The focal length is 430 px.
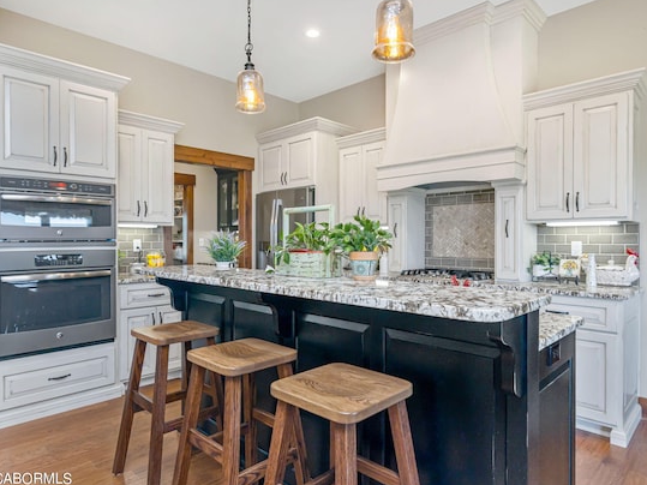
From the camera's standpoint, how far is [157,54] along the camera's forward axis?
4.15m

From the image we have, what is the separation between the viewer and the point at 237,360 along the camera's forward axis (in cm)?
165

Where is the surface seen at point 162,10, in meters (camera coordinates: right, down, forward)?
(-1.26, -1.82, 3.37)

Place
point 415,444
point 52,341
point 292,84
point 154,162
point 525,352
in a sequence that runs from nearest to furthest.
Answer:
point 525,352, point 415,444, point 52,341, point 154,162, point 292,84

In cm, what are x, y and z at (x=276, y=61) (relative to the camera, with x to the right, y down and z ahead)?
(-47, -180, 431)

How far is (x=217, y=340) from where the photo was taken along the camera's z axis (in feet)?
8.02

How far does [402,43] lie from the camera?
1964 millimetres

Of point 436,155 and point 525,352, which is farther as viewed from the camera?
point 436,155

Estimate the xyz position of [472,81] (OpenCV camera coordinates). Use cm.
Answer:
(117, -127, 339)

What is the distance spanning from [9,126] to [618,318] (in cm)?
404

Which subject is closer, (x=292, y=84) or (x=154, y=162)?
(x=154, y=162)

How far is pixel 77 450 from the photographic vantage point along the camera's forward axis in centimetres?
252

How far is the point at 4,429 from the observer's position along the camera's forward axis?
2781 millimetres

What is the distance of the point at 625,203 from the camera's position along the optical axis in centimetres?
280

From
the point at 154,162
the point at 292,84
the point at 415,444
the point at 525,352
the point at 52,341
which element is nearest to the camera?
the point at 525,352

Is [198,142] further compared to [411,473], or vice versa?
[198,142]

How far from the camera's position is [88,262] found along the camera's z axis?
124 inches

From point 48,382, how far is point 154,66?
9.73ft

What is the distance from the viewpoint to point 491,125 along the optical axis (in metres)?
3.25

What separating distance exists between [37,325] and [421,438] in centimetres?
270

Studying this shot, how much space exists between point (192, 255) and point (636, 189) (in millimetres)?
5582

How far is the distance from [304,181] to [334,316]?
297 cm

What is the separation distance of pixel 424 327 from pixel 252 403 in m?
1.06
